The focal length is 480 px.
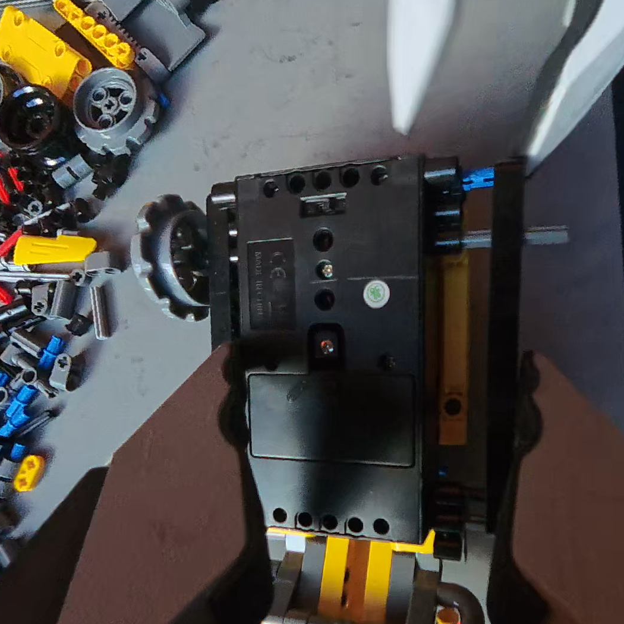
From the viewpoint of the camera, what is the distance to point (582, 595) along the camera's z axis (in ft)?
0.182

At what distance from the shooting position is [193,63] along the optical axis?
0.257 metres

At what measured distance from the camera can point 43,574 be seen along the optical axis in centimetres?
7.0

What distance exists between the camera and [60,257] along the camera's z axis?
0.772ft

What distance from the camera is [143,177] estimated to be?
9.69 inches

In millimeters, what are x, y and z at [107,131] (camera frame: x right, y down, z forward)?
(-83, -71, 239)

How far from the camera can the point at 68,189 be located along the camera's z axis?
256mm

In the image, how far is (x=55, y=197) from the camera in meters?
0.250

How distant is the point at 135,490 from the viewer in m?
0.085

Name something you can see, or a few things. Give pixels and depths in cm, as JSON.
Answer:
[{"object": "grey table", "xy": [293, 12], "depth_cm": 24.9}, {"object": "grey axle", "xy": [547, 235], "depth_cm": 12.6}, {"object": "yellow beam", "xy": [454, 351], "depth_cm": 13.5}, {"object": "black model", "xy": [331, 320], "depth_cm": 13.6}, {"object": "grey wheel", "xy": [170, 255], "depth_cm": 15.9}, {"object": "blue pin", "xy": [476, 181], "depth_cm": 13.3}]
